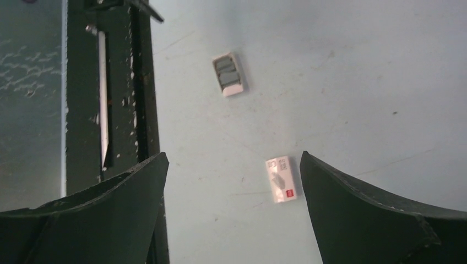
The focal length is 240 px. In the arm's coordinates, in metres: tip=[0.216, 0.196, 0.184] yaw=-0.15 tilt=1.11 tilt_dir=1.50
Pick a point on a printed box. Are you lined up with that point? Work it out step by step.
Printed box: pixel (281, 180)
Going straight down, the gripper lands at: (254, 171)
Gap right in the image ≈ 0.035 m
Gap up in the image ≈ -0.012 m
Image right, in the arm's axes = (cos(yaw), sin(yaw)) = (cos(-0.15), sin(-0.15)) = (0.989, -0.149)
Image up, in the arm's axes = (-sin(yaw), cos(yaw)) = (0.149, 0.989)
Move = gap right × image right + gap up × image up = 0.035 × (0.989, -0.149) + (-0.012) × (0.149, 0.989) = (0.033, -0.017) m
Goal = tip + move = (0.216, 0.196) + (0.033, -0.017) = (0.249, 0.179) m
Distance to move = √(0.033² + (-0.017)²) = 0.037 m
Lined up (within 0.02 m)? 0.037 ≥ 0.02, so no
